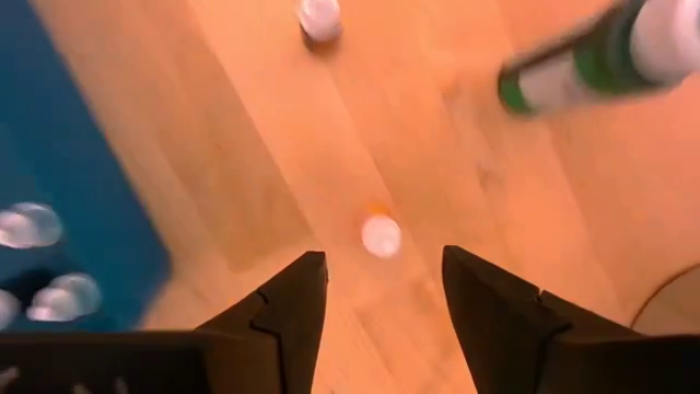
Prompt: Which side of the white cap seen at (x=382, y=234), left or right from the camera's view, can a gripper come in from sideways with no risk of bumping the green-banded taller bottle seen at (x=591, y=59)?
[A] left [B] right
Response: [A] left

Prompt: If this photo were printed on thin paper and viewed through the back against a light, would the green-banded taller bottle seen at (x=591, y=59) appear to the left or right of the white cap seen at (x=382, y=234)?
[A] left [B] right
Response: [A] left

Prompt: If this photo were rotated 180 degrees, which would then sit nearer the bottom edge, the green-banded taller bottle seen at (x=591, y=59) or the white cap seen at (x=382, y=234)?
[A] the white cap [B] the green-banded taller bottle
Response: [B] the green-banded taller bottle

